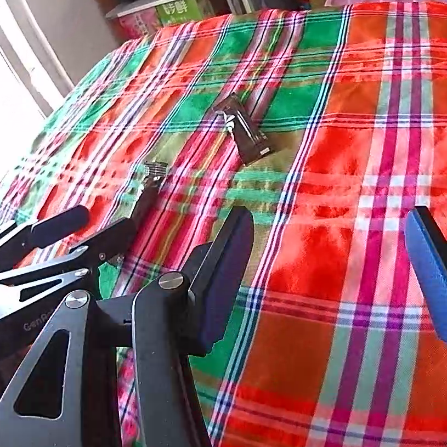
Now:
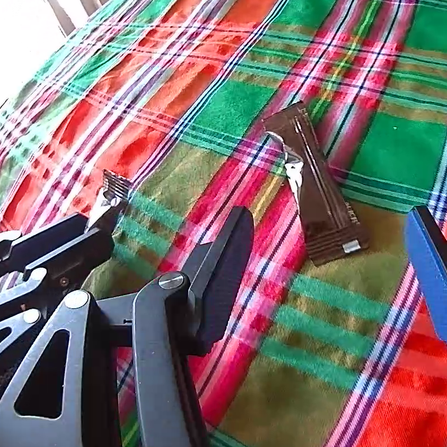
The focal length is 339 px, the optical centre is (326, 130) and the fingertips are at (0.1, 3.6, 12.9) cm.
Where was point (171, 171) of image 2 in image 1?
[161, 148]
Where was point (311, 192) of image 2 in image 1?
[241, 133]
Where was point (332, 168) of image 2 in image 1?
[253, 120]
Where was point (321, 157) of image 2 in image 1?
[247, 117]
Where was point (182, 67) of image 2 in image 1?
[159, 95]
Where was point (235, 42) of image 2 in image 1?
[191, 73]
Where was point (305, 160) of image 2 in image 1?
[237, 119]
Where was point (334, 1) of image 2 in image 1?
[252, 34]
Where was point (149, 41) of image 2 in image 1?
[132, 87]
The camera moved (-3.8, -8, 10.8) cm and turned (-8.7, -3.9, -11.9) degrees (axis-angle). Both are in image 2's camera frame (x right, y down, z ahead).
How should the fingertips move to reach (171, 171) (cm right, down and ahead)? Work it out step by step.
In image 1: (161, 148)
Lens distortion: noticeable, but triangulation still works here
Without the rotation = (161, 148) rotated by (8.7, 3.9, 11.9) degrees = (192, 65)
Shift in y = 65 - 171 = -106 px
Pixels from centre = 65 - 130 = -65 px
Depth = (focal length · move down - pixels from centre · move ahead) / shift = (339 · (-8) - (-65) · 10.8) / (-106) = (-2712 - (-702)) / (-106) = -2010 / (-106) = 19.0 cm
Right of the camera ≈ -9.5 cm
Down from the camera ≈ 2.5 cm
Offset = (right, down, depth) - fingertips = (-9.5, 2.5, 19.0) - (0.1, 3.6, 12.9) = (-9.6, -1.1, 6.1) cm
Is that point where the fingertips would close? no
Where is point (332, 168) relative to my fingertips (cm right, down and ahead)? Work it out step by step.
In image 1: (253, 120)
Lens distortion: small
Without the rotation = (253, 120) rotated by (8.7, 3.9, 11.9) degrees = (285, 56)
Shift in y = 56 - 168 = -112 px
Pixels from centre = 56 - 130 = -74 px
Depth = (focal length · move down - pixels from centre · move ahead) / shift = (339 · (-8) - (-74) · 10.8) / (-112) = (-2712 - (-799.2)) / (-112) = -1912.8 / (-112) = 17.1 cm
Right of the camera = (x - centre x) · depth / focal length = (332 - 326) · 17.1 / 339 = 0.3 cm
Down from the camera = (y - centre y) · depth / focal length = (168 - 130) · 17.1 / 339 = 1.9 cm
Offset = (right, down, depth) - fingertips = (0.3, 1.9, 17.1) - (0.1, 3.6, 12.9) = (0.2, -1.7, 4.2) cm
Is that point where the fingertips would close? no
